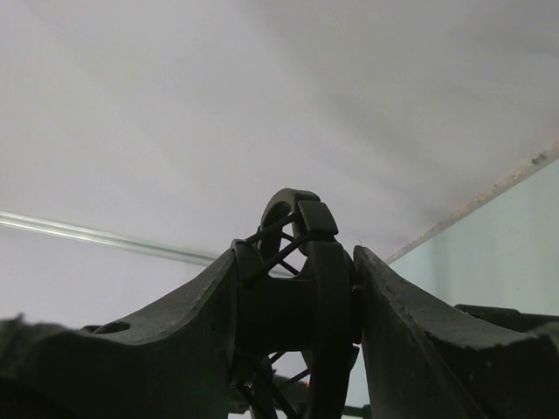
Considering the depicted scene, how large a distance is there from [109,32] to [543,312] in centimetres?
55.7

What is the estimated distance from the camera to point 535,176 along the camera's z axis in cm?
44.9

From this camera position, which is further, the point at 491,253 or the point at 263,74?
the point at 491,253

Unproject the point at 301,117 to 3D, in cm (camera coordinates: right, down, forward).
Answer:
(2.9, -11.7, 47.7)

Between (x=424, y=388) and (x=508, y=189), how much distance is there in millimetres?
517

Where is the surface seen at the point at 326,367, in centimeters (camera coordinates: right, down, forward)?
(1.4, 4.7, 11.1)

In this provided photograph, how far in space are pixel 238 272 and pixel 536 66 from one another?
38.9cm

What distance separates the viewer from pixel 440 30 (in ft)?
1.121

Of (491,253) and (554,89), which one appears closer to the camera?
(554,89)

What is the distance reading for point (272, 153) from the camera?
1.825ft

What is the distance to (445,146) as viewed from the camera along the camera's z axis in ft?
1.575

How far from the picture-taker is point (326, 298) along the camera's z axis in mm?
115

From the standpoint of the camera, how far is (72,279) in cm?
93.0

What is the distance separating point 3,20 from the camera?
1.347 feet

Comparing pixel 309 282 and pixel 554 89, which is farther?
pixel 554 89

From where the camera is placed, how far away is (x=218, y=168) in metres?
0.614

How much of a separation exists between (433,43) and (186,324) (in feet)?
1.231
